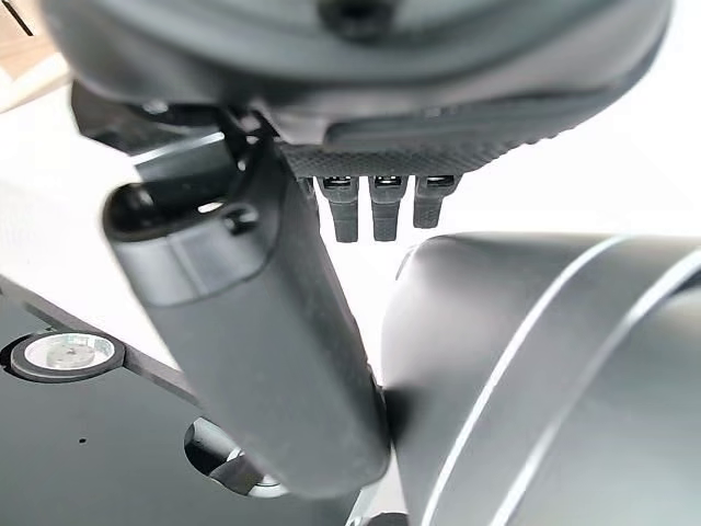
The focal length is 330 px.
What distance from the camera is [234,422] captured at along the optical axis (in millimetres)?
68

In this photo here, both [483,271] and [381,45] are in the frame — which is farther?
[483,271]

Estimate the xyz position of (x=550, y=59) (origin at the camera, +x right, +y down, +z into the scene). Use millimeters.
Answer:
(28, -29, 44)

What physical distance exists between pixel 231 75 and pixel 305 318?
4.0cm

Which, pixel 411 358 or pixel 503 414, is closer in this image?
pixel 503 414

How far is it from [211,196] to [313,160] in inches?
1.42

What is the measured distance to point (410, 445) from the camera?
8.1 cm

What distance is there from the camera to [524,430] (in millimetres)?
58

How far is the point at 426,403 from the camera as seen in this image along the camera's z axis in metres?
0.079

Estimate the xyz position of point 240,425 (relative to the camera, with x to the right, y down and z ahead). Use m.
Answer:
(-0.022, 0.032, 0.068)

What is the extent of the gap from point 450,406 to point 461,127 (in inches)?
2.24

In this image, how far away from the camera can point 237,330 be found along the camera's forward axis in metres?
0.057

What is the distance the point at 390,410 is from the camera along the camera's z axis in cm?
9.2

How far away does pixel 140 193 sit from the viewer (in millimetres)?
58

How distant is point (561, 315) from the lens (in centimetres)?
6.1

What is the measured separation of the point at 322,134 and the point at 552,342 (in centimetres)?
5.7

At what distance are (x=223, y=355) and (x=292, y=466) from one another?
3.6 cm

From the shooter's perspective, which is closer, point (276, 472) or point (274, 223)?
point (274, 223)

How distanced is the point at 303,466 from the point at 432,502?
0.096 feet

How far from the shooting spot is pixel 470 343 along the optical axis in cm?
7.4

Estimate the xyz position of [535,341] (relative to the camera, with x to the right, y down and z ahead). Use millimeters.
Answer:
(36, 13, 63)
